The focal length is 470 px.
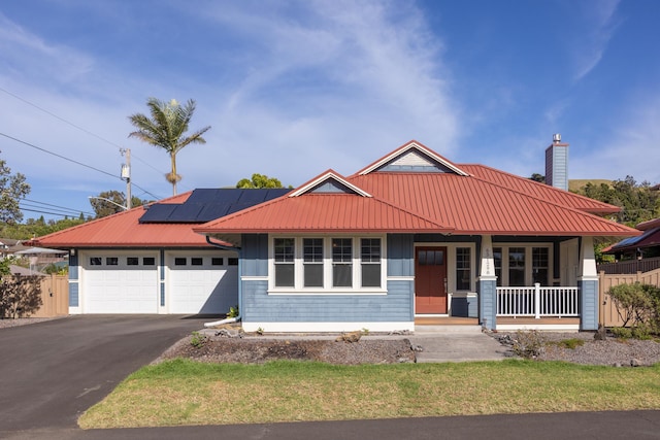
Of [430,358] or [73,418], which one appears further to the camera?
[430,358]

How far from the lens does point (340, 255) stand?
13141mm

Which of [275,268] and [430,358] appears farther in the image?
[275,268]

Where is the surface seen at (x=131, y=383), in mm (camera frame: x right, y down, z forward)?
(-3718, 3071, 8875)

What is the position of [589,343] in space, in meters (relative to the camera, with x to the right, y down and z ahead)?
(6.39, 3.05, 11.67)

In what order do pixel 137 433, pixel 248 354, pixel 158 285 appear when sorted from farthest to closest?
1. pixel 158 285
2. pixel 248 354
3. pixel 137 433

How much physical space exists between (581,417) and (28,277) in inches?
748

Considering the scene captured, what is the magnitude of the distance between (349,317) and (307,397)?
5240 millimetres

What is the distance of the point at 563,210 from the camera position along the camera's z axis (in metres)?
14.1

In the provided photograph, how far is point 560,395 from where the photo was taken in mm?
7848

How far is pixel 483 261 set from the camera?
13484 millimetres

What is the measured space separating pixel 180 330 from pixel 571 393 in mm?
10594

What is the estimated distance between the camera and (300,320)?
43.0ft

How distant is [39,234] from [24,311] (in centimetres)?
5491

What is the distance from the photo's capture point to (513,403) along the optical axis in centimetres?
748

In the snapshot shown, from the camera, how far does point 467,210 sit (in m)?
14.3

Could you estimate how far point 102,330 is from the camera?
14.6 metres

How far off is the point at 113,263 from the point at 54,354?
24.3ft

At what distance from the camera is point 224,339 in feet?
40.5

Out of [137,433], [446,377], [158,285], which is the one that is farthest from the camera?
[158,285]

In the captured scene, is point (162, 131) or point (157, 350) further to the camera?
point (162, 131)

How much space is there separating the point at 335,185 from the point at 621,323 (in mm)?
9256

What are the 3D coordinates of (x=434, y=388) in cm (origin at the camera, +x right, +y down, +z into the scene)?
(183, 296, 830)
